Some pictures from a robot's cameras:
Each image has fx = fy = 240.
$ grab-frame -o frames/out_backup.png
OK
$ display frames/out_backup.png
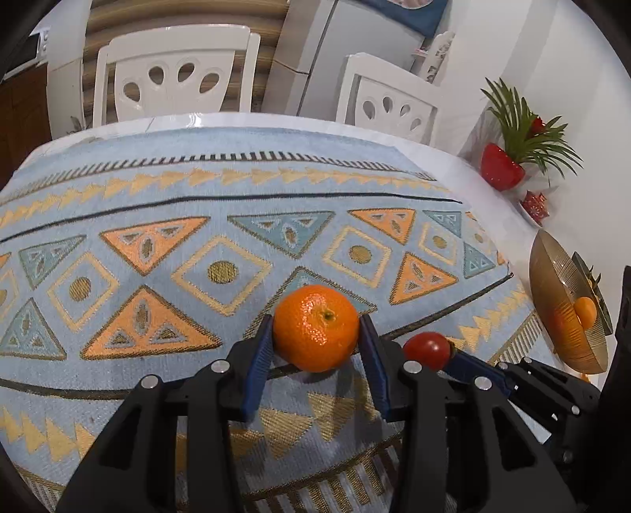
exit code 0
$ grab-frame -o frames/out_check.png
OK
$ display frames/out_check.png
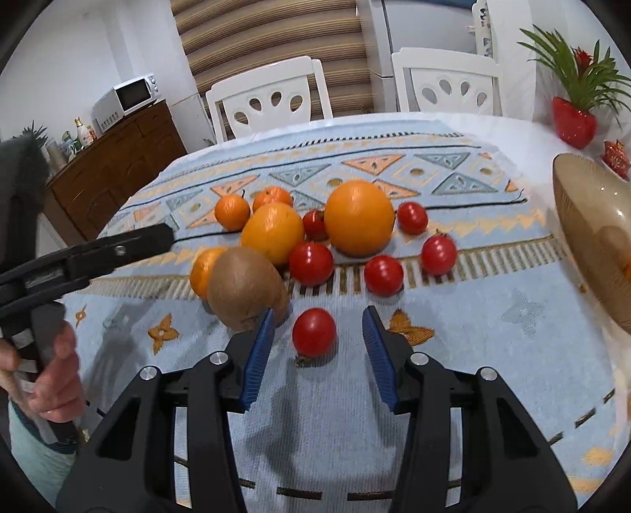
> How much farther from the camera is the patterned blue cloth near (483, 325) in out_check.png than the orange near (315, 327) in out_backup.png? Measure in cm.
3.3cm
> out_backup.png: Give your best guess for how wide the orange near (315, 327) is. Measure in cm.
~4.0cm
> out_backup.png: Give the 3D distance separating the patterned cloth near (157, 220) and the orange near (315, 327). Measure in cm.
~13.3cm
